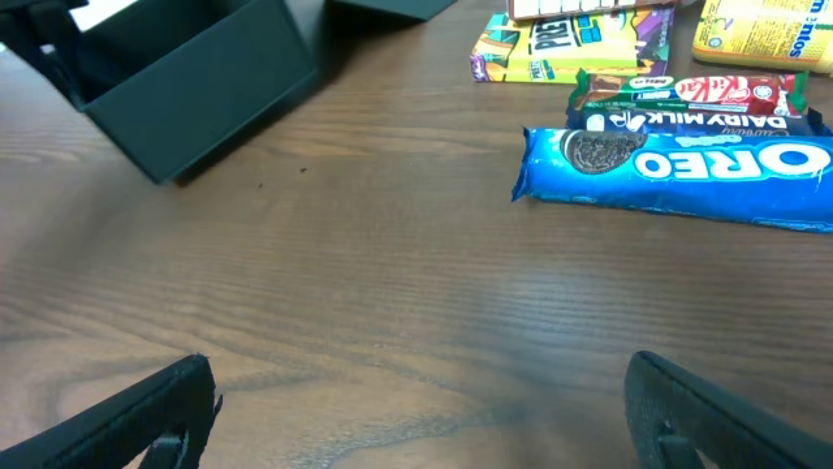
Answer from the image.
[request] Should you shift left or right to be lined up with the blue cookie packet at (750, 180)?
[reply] Right
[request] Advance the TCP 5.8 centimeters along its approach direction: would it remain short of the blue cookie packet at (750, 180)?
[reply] Yep
